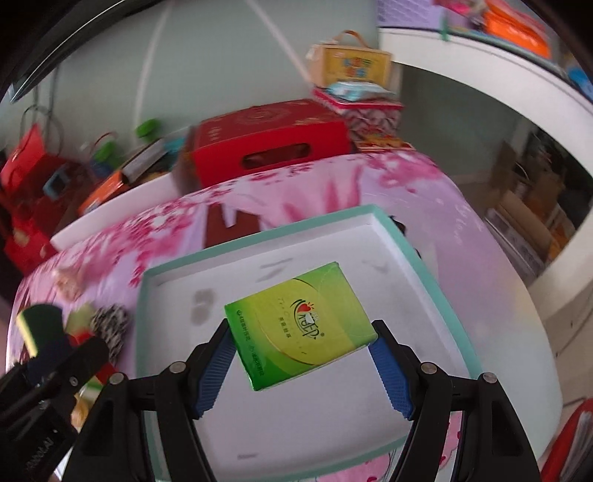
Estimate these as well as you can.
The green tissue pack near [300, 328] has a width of 0.062 m.
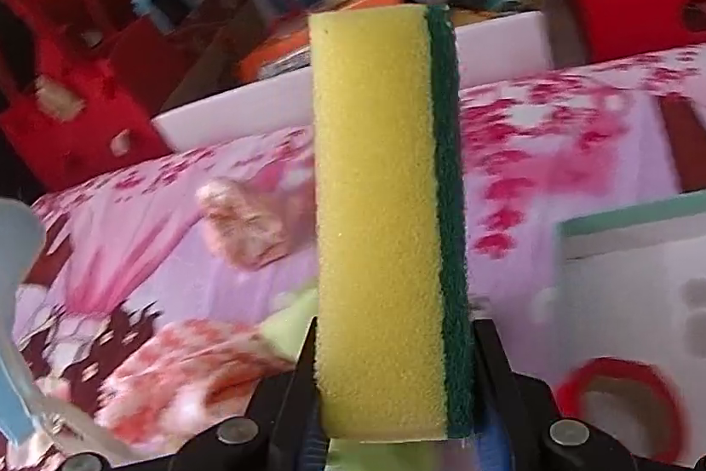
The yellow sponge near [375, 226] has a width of 0.028 m.
